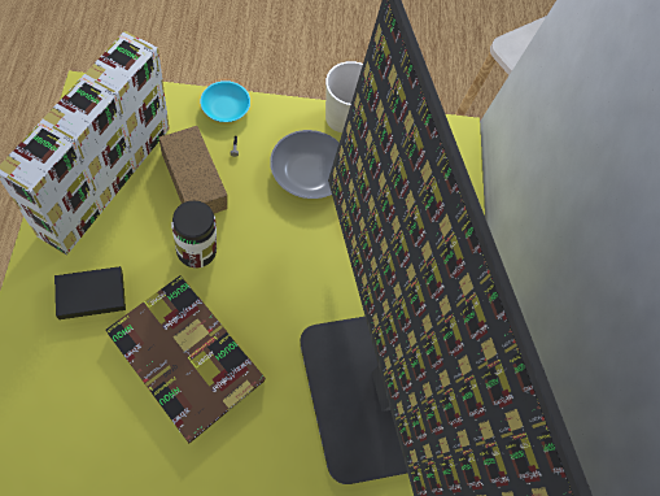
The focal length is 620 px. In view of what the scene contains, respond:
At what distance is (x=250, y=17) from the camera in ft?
7.448

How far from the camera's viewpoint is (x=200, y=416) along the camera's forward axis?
82.7 centimetres

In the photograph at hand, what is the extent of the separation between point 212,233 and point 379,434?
1.175 ft

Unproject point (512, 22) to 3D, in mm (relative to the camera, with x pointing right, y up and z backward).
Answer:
(679, 851, -2433)

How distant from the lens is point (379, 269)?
75.8cm

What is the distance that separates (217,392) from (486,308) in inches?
18.09

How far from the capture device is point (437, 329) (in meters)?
0.613

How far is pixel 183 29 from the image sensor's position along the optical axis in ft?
7.230

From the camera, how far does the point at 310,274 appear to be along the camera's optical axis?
95.9 cm

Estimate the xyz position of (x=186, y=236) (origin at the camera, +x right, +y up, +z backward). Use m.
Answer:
(-0.199, 0.015, -0.833)

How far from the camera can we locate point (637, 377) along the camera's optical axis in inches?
24.96

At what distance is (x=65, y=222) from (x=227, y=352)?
0.300 metres

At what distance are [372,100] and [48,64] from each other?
1790 millimetres

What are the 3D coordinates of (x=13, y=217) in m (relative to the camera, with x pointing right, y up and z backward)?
(-0.984, 0.093, -1.809)

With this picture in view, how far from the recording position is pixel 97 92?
800mm

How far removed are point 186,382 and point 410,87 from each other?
50.3 centimetres

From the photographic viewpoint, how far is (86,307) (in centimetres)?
86.1
